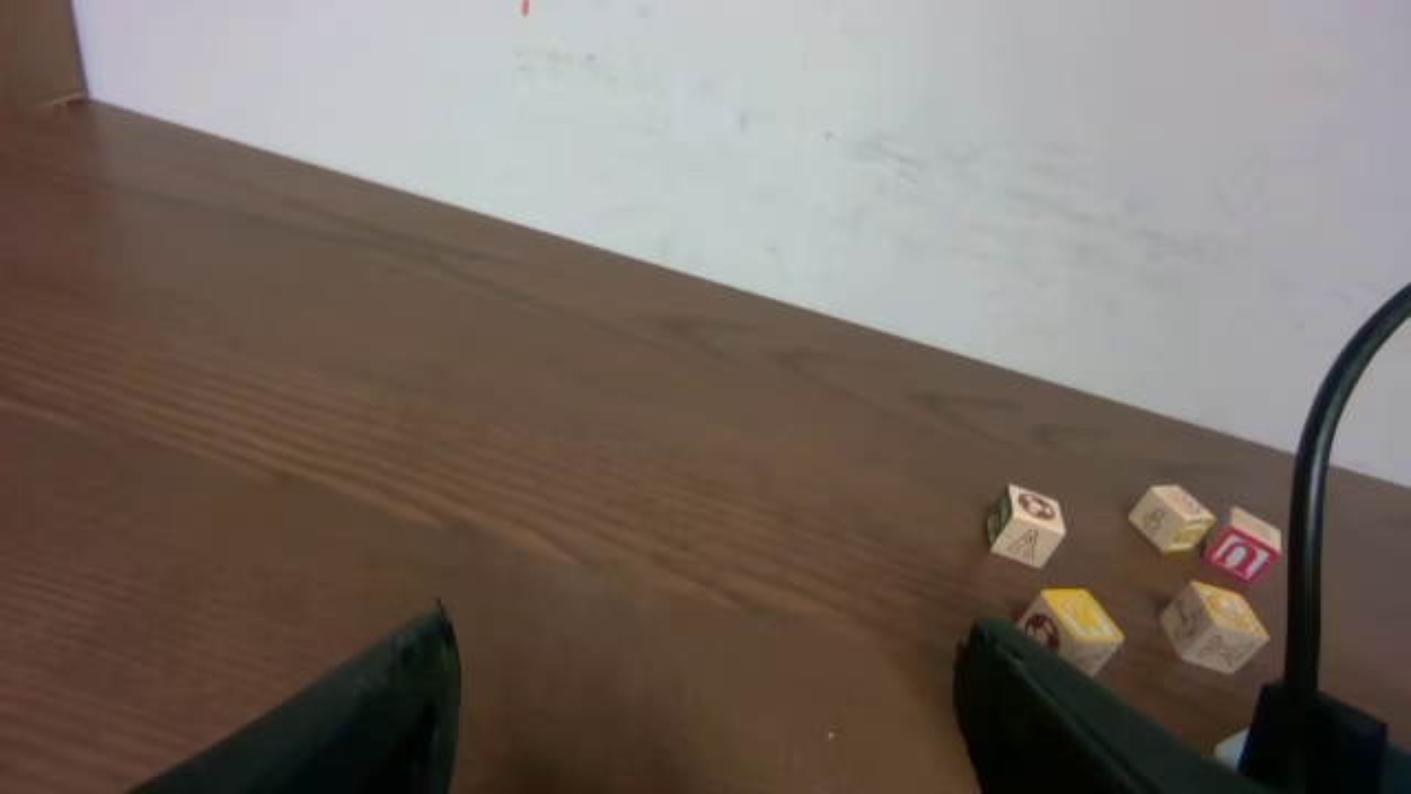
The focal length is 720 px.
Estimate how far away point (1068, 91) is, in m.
0.504
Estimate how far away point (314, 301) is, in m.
0.432
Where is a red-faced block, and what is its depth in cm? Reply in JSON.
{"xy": [1242, 550], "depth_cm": 43.5}
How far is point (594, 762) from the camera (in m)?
0.249
